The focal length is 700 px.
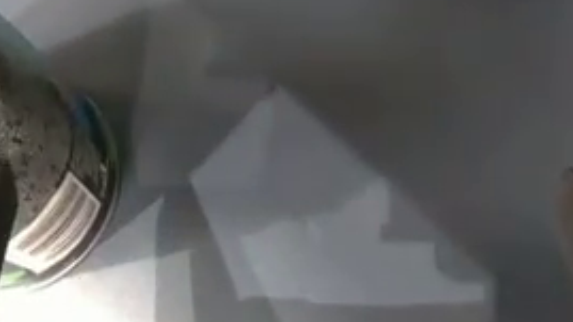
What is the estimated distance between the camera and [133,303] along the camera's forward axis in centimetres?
20.5

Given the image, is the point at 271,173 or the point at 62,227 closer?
the point at 62,227

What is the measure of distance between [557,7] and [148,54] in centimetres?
13.6

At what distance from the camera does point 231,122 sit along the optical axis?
22.5cm

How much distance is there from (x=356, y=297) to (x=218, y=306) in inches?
1.62

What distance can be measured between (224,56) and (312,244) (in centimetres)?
6.9

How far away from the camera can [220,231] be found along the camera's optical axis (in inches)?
8.37

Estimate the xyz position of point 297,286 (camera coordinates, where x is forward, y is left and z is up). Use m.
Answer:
(0.207, -0.003, -0.038)

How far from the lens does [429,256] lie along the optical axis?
211mm

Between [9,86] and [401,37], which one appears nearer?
[9,86]

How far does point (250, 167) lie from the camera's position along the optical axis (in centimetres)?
22.0

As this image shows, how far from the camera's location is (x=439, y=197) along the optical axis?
0.713ft

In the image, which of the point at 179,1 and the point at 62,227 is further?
the point at 179,1

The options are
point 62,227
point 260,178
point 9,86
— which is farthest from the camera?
point 260,178

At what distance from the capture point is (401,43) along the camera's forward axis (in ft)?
0.772

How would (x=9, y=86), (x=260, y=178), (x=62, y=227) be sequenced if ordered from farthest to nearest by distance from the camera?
(x=260, y=178)
(x=62, y=227)
(x=9, y=86)

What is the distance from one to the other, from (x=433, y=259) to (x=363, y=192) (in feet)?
0.095

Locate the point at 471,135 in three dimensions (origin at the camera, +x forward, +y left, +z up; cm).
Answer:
(22.4, -5.8, 0.8)

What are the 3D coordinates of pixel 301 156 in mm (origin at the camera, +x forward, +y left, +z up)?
(221, -4, 1)

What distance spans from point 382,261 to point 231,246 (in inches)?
1.80

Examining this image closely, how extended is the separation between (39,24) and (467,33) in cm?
14.3

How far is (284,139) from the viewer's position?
0.732 feet

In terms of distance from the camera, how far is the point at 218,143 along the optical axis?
0.730 ft
